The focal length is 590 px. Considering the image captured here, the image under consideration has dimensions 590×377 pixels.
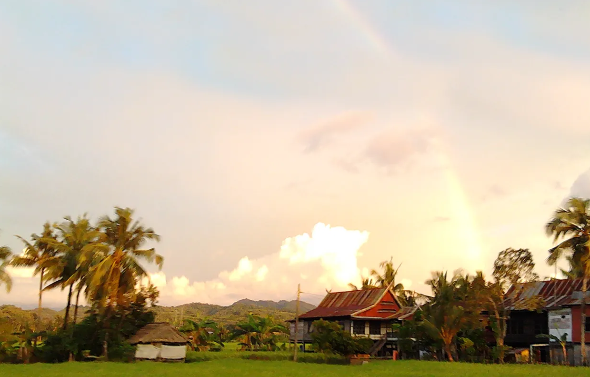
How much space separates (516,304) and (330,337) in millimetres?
12771

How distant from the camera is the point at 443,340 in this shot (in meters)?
38.1

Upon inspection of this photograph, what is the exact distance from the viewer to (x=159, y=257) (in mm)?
39167

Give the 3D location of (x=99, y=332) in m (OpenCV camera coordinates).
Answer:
(-12.56, 9.25, 38.06)

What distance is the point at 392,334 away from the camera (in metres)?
45.6

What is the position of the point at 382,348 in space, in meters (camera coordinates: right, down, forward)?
(6.75, 12.34, 45.44)

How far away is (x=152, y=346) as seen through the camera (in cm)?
3810

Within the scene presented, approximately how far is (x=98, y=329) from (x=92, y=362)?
185 inches

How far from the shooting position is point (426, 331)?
38.8m

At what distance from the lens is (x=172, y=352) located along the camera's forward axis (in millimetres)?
38543

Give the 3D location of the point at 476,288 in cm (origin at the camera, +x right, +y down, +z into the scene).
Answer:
(1205, 661, 3893)

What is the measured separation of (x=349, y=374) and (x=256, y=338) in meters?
26.5

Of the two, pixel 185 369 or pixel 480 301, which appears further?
pixel 480 301

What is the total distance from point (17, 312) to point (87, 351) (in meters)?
43.3

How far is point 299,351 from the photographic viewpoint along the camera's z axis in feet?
158

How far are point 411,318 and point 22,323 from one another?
40662 mm

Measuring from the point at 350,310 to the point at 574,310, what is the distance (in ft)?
52.5

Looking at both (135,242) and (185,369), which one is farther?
(135,242)

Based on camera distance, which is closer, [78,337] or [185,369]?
[185,369]

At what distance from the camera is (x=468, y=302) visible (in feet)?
124

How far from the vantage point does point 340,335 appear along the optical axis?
41627mm
